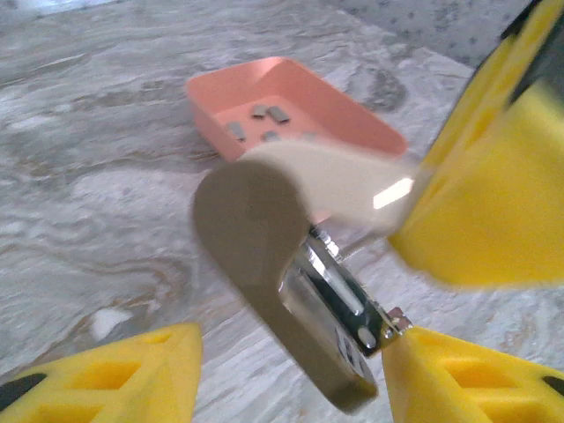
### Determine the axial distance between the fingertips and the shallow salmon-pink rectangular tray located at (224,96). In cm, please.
29.7 cm or so.

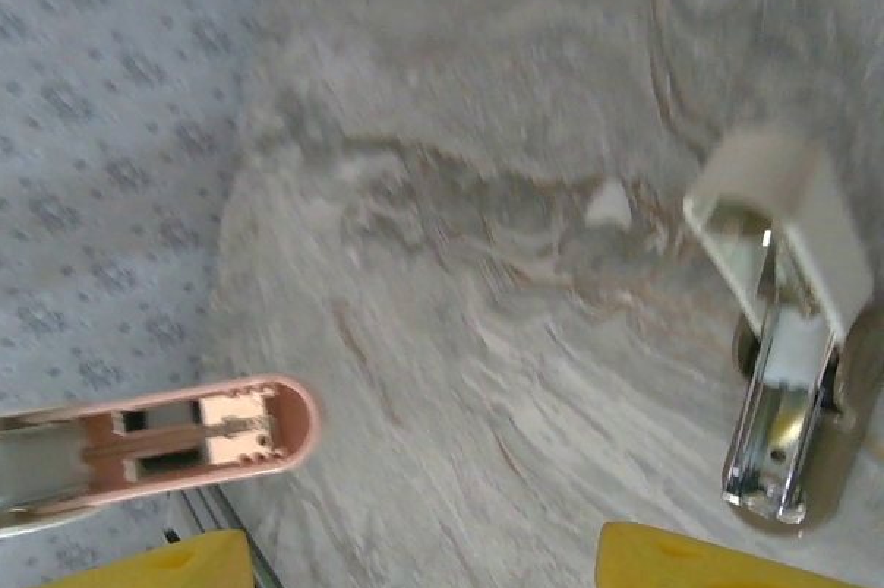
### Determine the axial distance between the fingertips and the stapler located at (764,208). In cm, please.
3.5 cm or so.

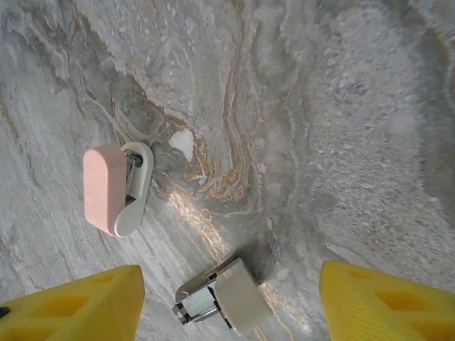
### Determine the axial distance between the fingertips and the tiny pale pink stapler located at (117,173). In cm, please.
8.5 cm or so.

